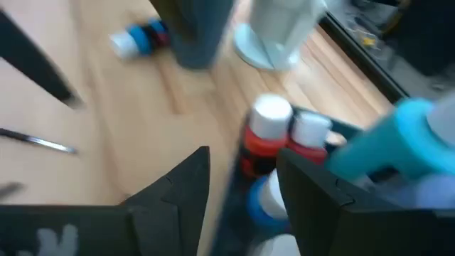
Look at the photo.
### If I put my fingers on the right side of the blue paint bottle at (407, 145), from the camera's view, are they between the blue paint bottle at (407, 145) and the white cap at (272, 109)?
no

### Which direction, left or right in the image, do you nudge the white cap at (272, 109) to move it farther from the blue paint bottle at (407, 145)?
left

